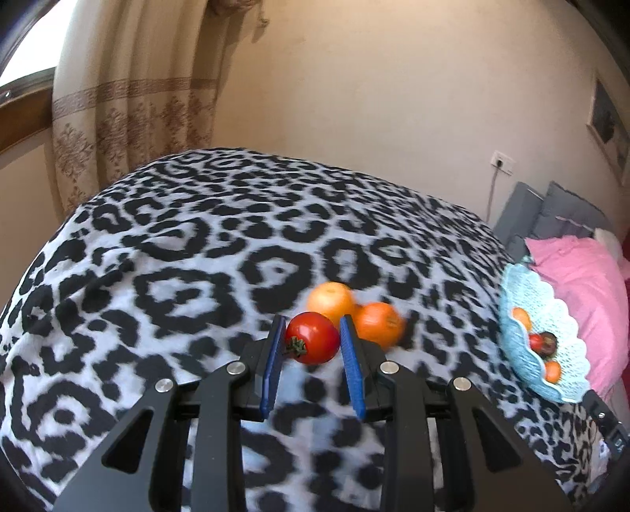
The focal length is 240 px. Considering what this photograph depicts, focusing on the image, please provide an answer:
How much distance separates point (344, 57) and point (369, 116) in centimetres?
31.5

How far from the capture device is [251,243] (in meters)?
0.239

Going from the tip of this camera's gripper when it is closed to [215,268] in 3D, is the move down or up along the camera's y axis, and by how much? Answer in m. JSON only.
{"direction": "up", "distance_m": 0.027}

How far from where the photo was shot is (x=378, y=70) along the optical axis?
2.663 feet

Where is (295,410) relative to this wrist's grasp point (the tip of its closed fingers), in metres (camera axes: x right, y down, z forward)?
(-0.011, 0.062, 0.005)

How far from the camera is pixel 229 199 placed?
293mm

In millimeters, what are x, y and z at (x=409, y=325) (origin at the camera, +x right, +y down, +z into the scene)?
(92, 61, 211)

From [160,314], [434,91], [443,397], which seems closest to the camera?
[443,397]

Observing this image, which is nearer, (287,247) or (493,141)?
(287,247)

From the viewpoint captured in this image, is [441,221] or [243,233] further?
[441,221]

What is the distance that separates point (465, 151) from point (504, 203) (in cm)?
45.0

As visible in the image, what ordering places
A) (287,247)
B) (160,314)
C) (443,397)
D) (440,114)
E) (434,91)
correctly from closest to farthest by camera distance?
(443,397) → (160,314) → (287,247) → (434,91) → (440,114)

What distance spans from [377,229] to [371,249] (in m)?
0.053

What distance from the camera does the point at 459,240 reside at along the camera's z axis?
371 millimetres

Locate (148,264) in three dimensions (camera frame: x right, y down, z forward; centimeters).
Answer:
(-14.7, 0.4, 18.2)

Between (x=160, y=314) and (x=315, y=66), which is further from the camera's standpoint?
(x=315, y=66)

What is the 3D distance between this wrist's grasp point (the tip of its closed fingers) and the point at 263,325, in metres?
0.063

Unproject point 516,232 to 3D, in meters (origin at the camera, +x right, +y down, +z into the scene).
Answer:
(1.166, -0.159, 1.011)

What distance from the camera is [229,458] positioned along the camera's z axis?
4.1 centimetres

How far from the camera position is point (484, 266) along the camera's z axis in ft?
1.067

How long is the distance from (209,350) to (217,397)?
0.336 feet

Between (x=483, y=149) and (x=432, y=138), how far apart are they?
31.9 centimetres

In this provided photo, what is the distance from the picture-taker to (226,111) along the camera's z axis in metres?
0.971

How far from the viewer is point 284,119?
990mm

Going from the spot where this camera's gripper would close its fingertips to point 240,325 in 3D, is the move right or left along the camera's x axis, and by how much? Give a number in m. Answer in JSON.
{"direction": "left", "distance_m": 0.054}

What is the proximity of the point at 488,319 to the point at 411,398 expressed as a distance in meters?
0.262

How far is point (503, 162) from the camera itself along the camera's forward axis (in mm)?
960
